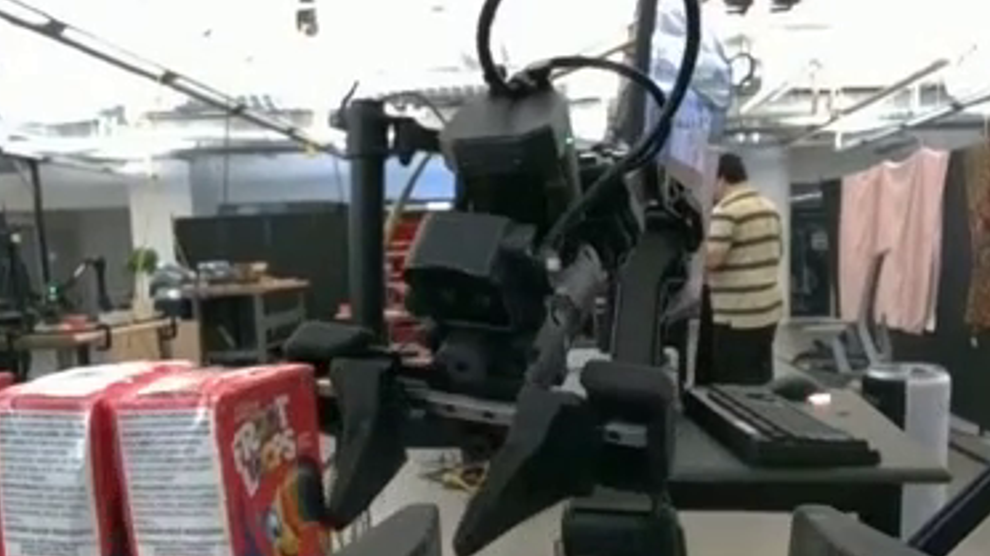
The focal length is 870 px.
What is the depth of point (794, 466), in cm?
106.8
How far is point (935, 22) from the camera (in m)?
4.700
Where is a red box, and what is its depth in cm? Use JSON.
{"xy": [216, 424], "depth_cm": 28.4}
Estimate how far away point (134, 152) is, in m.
5.142
